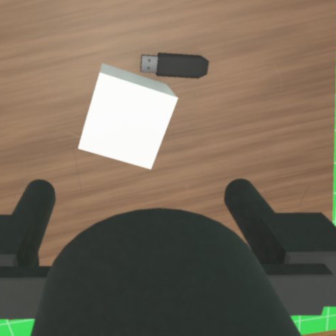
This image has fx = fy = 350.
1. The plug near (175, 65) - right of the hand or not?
Yes
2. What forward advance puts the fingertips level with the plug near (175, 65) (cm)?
About 11.5 cm
